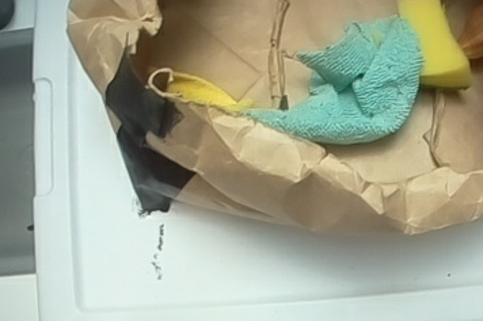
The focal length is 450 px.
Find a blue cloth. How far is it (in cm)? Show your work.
Pixel: (360, 87)
Endpoints: (318, 51), (369, 141)
Apparent span = sqrt((369 - 318)**2 + (141 - 51)**2) = 103 px
True span ~ 6.4 cm
Distance from the camera = focal length * true span / apparent span = 450 * 6.4 / 103 = 28.0 cm
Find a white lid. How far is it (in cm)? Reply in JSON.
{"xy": [339, 278], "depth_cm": 28.9}
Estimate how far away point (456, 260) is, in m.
0.288
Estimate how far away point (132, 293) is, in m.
0.292
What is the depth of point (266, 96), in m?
0.297
